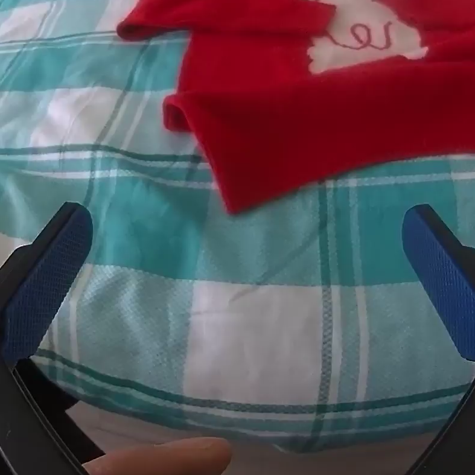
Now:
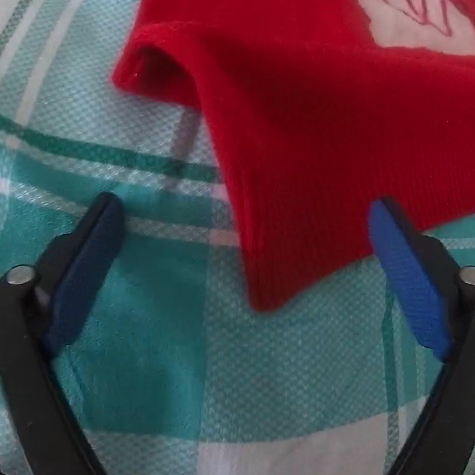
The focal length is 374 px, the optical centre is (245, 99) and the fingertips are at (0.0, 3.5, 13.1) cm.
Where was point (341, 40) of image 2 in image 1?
[290, 78]
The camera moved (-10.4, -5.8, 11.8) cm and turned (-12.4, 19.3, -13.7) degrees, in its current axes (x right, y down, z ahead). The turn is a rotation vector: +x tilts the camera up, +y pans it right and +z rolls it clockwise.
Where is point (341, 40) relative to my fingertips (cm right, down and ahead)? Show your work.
Match in image 1: (290, 78)
Lens distortion: small
Without the rotation = (290, 78) rotated by (12.4, -19.3, 13.7) degrees = (177, -10)
Disparity in x = 177 − 341 = -164 px
Pixels from centre = 177 − 245 = -68 px
Depth = (focal length × move right − pixels from centre × move ahead) ÷ disparity = (374 × (-10.4) − (-68) × 11.8) ÷ (-164) = (-3889.6 − (-802.4)) ÷ (-164) = -3087.2 ÷ (-164) = 18.8 cm
Right of the camera ≈ 5.0 cm
Down from the camera ≈ -3.1 cm
Offset = (right, down, depth) − fingertips = (5.0, -3.1, 18.8) − (0.0, 3.5, 13.1) = (5.0, -6.6, 5.7) cm
If I closed now, would that point be between the fingertips? no
